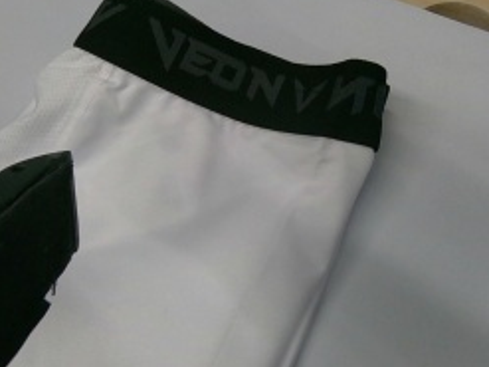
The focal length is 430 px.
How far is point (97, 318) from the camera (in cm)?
17.8
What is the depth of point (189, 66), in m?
0.20
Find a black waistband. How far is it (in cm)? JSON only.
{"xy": [317, 100], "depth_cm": 18.7}
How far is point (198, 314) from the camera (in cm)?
17.2
